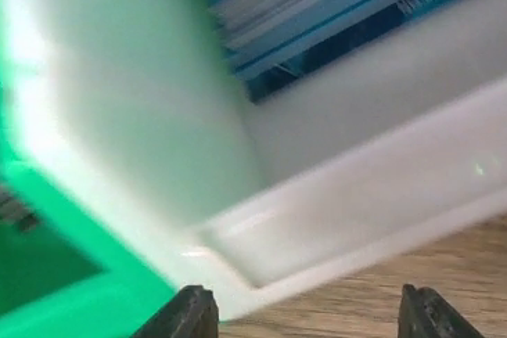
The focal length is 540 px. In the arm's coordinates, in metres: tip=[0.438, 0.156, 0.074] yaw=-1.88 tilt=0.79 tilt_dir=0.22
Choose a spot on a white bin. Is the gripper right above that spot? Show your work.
White bin: pixel (503, 103)
Spot straight below the gripper: (407, 294)
Gap right in the picture: about 0.034 m
Gap up in the picture: about 0.039 m
Picture right, in the arm's axes = (cos(yaw), sin(yaw)) = (cos(-1.88), sin(-1.88)) = (-0.304, -0.953)
Picture up, in the arm's axes = (-sin(yaw), cos(yaw)) = (0.953, -0.304)
Move = gap right * picture right + gap up * picture up = 0.034 * (-0.304, -0.953) + 0.039 * (0.953, -0.304) = (0.027, -0.044) m
Target = tip + move = (0.438, 0.156) + (0.027, -0.044) = (0.465, 0.112) m
Length of the move = sqrt(0.027^2 + (-0.044)^2) = 0.052 m
Lined up (within 0.02 m)? 0.052 >= 0.02, so no
